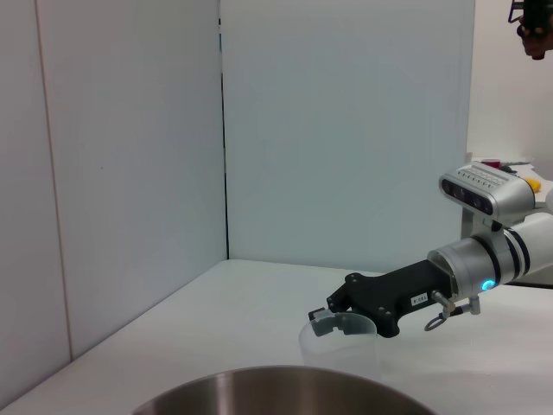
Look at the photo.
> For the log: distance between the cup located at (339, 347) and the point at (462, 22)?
0.535 meters
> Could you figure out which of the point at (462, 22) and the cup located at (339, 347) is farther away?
the point at (462, 22)
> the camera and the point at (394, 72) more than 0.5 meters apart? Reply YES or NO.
YES
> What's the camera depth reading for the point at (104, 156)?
0.636 meters
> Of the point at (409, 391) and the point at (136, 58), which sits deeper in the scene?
the point at (136, 58)
